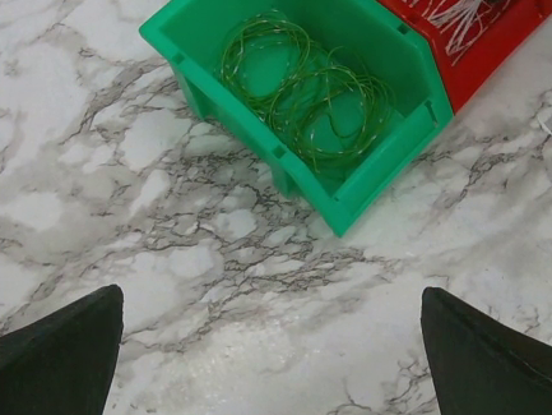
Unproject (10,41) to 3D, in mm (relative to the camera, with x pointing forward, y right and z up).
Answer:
(425, -219, 136)

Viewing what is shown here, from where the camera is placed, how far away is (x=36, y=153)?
0.396 metres

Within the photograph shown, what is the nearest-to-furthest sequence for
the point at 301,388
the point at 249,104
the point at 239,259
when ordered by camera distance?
1. the point at 301,388
2. the point at 239,259
3. the point at 249,104

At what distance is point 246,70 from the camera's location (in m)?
0.399

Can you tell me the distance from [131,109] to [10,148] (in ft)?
0.325

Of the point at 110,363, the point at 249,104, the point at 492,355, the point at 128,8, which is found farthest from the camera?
the point at 128,8

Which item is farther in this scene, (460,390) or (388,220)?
(388,220)

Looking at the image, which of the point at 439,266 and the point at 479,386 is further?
the point at 439,266

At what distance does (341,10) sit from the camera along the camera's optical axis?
346 mm

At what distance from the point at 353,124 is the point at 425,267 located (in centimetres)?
12.0

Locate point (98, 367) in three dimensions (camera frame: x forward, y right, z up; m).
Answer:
(0.130, -0.046, -0.042)

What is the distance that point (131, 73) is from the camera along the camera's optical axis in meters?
0.410

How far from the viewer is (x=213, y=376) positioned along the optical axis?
1.119 ft

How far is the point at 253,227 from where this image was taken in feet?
1.210

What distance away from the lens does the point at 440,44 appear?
32.0cm

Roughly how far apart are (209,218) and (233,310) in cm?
7.0

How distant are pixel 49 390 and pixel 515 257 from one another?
0.331m

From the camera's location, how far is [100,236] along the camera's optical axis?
37.4 cm

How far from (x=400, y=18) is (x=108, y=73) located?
0.762ft

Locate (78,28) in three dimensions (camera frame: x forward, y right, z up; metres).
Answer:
(0.425, -0.163, 0.147)

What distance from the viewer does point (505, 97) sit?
386mm

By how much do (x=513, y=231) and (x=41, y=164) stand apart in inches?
14.14

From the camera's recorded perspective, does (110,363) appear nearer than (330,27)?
Yes
